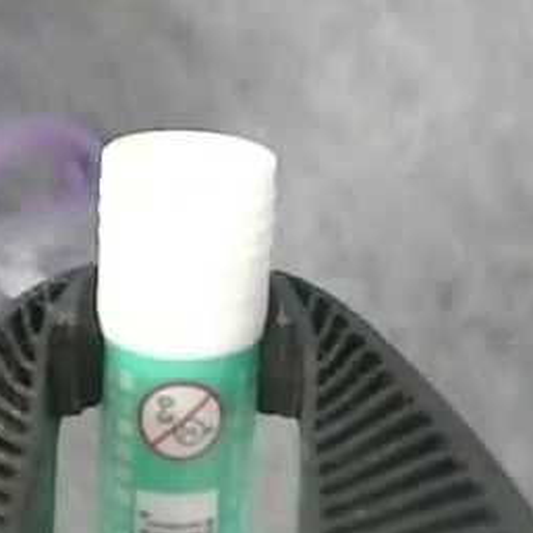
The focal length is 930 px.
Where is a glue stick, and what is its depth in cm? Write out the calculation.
Pixel: (187, 251)
Opposite edges: (103, 385), (255, 389)
Apparent size = √((255 − 103)² + (389 − 385)²) = 152 px
Actual size ≈ 1.9 cm
Distance = focal length × actual size / apparent size = 930 × 1.9 / 152 = 11.6 cm
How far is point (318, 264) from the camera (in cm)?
25.3
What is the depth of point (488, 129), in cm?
26.3
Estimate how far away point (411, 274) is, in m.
0.253
